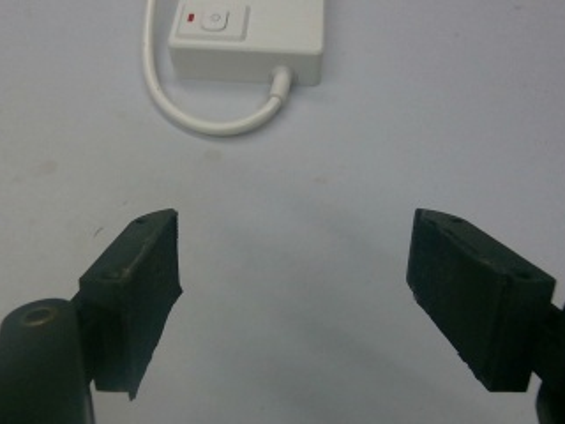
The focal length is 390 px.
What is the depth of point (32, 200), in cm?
19.6
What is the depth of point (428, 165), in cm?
20.0
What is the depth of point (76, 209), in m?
0.19
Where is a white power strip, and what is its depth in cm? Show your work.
Pixel: (237, 37)
Endpoints: (170, 42), (322, 42)
Size in the image = 322 − 170 = 152 px
Real size ≈ 8.2 cm
Distance = focal length × real size / size in the image = 390 × 8.2 / 152 = 21.0 cm
